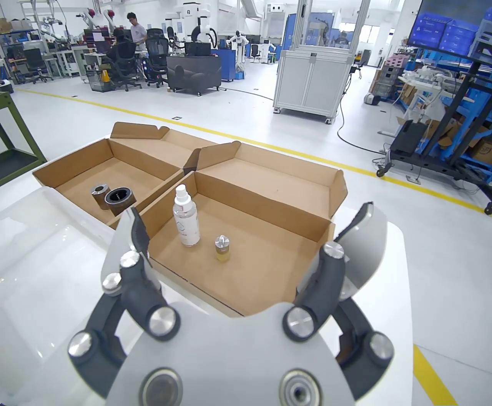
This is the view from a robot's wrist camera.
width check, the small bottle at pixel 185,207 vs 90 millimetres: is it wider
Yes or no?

no

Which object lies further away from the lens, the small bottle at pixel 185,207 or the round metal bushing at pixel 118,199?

the round metal bushing

